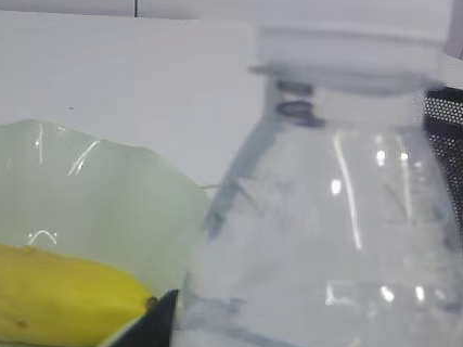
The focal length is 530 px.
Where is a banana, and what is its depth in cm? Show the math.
Position in the image: (24, 294)
Opposite edges: (37, 343), (58, 255)
Apparent size = sqrt((58 - 37)^2 + (343 - 255)^2) = 90 px
True size: about 3.7 cm
Distance = focal length * true size / apparent size = 530 * 3.7 / 90 = 21.8 cm
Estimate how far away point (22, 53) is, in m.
0.541
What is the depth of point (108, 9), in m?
0.843
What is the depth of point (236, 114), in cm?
48.9
